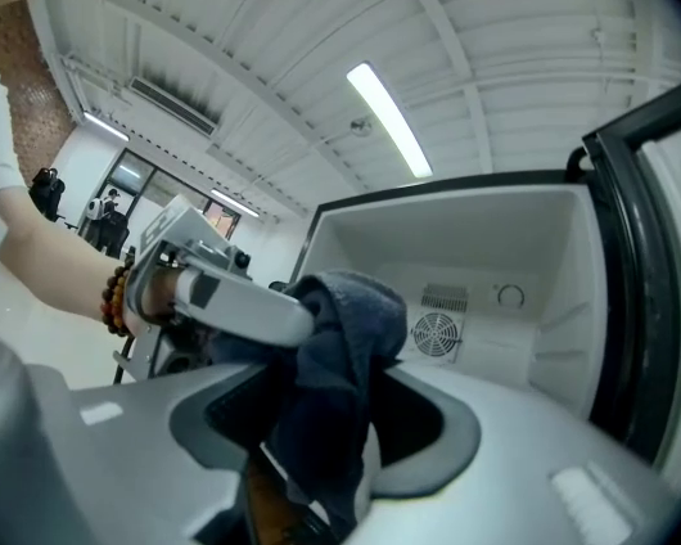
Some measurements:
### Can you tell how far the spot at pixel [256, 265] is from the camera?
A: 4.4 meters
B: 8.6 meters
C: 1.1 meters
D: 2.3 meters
A

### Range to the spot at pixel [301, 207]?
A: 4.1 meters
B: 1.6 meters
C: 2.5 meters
A

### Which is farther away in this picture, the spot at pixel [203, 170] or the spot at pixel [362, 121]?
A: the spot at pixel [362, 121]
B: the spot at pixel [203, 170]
B

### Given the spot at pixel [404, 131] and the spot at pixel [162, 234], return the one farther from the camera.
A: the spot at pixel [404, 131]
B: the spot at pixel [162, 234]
A

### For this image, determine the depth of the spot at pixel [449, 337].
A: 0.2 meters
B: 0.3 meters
B

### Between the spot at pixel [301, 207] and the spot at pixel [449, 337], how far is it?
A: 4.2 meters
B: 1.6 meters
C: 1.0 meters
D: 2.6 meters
A

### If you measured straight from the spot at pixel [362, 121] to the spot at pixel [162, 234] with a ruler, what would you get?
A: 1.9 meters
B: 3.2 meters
A

